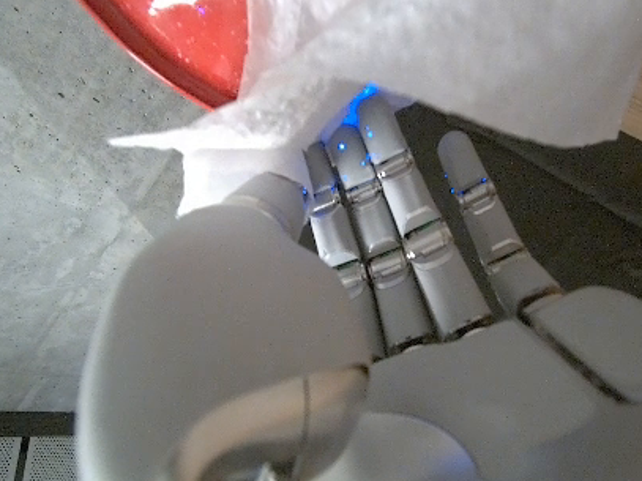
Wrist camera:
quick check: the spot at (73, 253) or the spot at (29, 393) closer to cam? Should be the spot at (73, 253).
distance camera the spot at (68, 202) About 35.5 in.
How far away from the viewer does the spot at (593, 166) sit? Maybe 15.3 in.
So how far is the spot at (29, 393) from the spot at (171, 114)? I'd say 37.9 in.
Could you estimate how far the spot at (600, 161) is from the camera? The depth is 15.2 in.
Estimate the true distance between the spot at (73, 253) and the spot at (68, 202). Around 5.6 in.
